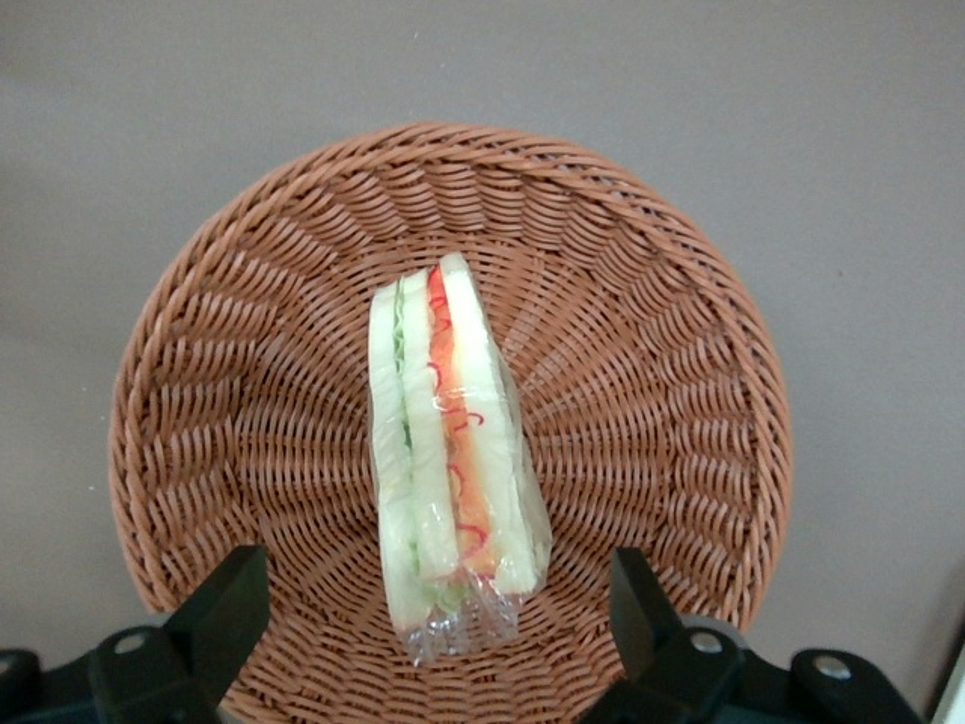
[request] Looking at the photo, should the gripper move up or down to decrease its distance from the sandwich located at <450, 453>?
[reply] Up.
[request] If the gripper moves 7.9 centimetres forward, will its fingertips undershoot the basket located at <196, 377>?
[reply] Yes.
[request] In the wrist camera image, does the basket located at <196, 377> need to be moved right or left to be at the sandwich located at <450, 453>?
[reply] Right.
